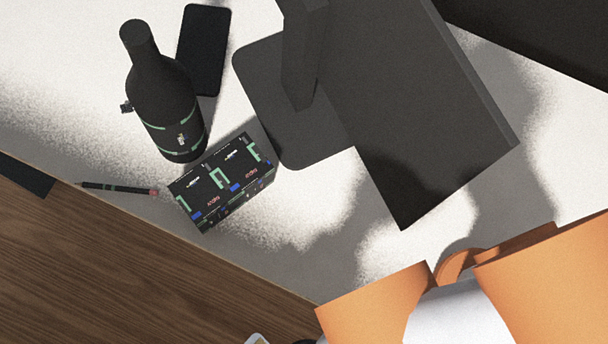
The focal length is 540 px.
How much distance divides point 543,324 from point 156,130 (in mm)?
510

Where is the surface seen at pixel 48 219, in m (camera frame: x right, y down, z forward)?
(-0.703, 0.132, 1.489)

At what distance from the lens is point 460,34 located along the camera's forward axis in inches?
34.97

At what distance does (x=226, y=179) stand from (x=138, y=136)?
17.9 cm

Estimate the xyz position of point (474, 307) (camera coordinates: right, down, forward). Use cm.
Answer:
(10.5, 8.4, 33.2)

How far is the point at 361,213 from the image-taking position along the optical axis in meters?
0.791

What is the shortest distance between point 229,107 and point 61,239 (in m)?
0.898

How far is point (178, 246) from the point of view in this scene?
149.0cm

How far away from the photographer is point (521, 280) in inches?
11.56

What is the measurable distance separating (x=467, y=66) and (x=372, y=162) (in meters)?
0.289

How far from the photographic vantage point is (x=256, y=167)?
0.723m

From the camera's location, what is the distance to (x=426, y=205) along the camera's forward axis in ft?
1.834

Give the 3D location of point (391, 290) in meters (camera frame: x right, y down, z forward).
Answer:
(0.060, 0.081, 0.369)

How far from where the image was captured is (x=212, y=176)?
28.19 inches

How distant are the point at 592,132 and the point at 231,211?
580mm

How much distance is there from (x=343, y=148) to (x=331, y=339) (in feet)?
1.464

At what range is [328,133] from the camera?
81.2cm

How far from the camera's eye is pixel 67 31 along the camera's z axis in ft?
2.770
